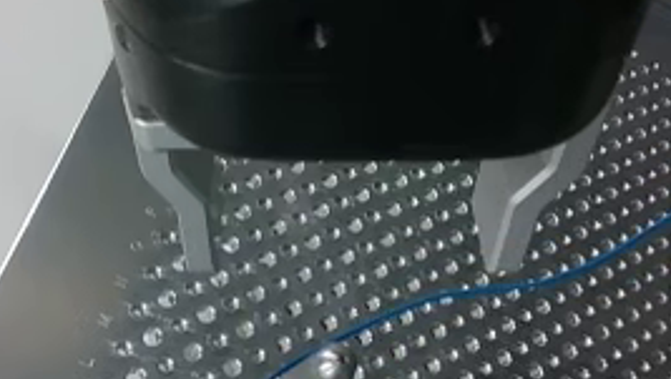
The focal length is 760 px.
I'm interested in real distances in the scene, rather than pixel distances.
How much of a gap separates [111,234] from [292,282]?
0.093 meters

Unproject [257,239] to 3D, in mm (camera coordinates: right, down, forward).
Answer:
(-40, 26, 394)

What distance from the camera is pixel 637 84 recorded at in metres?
0.564

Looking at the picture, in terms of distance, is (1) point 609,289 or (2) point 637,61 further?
(2) point 637,61

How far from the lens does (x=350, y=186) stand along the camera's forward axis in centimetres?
42.7

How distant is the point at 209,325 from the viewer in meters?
0.359

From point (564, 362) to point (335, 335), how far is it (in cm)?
13.8

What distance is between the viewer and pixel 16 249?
0.342 metres

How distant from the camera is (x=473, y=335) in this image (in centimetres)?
41.5

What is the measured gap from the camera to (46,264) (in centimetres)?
34.3

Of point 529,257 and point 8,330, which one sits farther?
point 529,257

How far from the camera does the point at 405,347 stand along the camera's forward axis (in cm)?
39.5

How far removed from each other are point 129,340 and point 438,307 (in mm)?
167

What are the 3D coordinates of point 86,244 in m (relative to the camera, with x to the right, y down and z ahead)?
(-0.117, 0.026, 0.354)

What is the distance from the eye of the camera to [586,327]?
1.466ft

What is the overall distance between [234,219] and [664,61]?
372mm

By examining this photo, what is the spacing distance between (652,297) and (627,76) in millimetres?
170

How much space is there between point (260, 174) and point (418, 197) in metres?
0.096

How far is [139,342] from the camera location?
1.125 feet

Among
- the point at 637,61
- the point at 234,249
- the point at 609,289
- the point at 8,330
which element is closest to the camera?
the point at 8,330

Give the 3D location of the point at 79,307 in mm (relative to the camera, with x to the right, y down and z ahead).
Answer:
(-117, 54, 340)

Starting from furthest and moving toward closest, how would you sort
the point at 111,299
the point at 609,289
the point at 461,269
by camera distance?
the point at 609,289
the point at 461,269
the point at 111,299

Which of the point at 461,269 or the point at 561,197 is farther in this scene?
the point at 561,197
